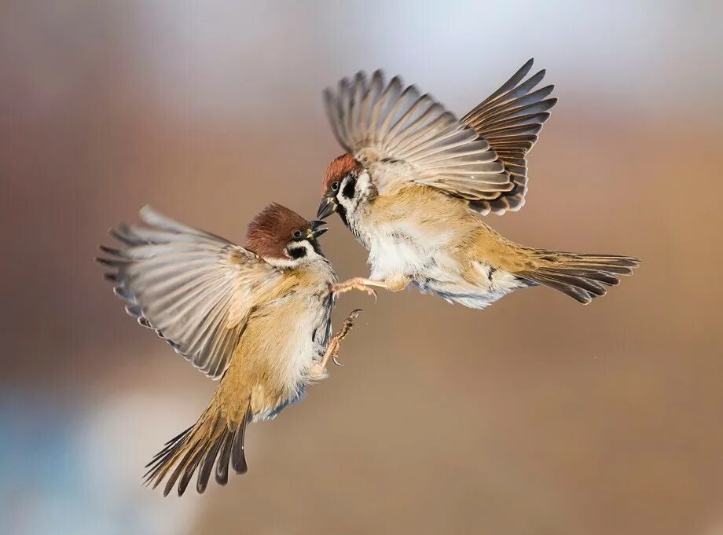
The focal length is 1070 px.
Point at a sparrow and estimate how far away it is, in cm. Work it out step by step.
Location: (447, 192)
Endpoints: (324, 102), (593, 298)
Size in the image = √((593 − 324)² + (298 − 102)²) = 333 px
Real size ≈ 14.0 cm
Depth = focal length × real size / size in the image = 1070 × 14.0 / 333 = 45.0 cm
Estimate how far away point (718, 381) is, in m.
0.595
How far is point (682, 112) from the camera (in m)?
0.601
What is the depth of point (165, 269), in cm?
44.1
